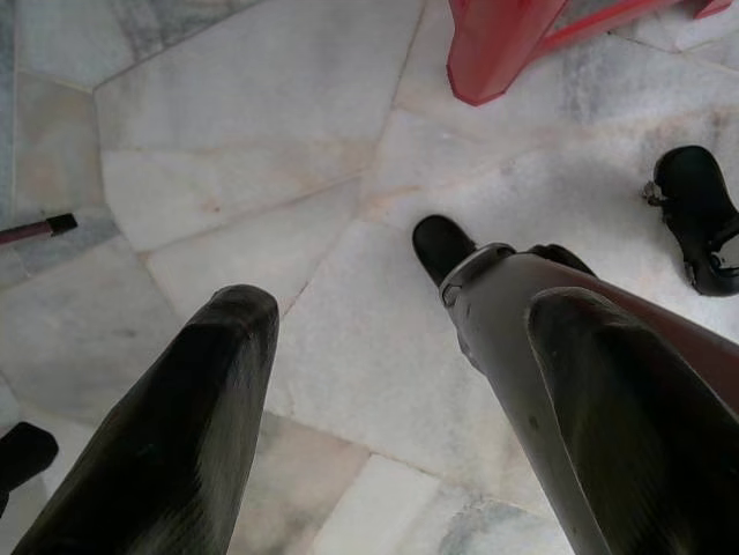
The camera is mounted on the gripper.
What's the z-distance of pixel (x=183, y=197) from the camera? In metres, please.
0.658 metres
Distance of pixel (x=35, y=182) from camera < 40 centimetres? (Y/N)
N
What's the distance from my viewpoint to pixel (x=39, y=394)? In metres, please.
0.728 metres
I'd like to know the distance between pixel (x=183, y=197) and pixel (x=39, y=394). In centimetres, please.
40.1 centimetres
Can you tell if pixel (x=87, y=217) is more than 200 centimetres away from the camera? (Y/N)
N
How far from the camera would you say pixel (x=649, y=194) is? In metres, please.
0.603 metres
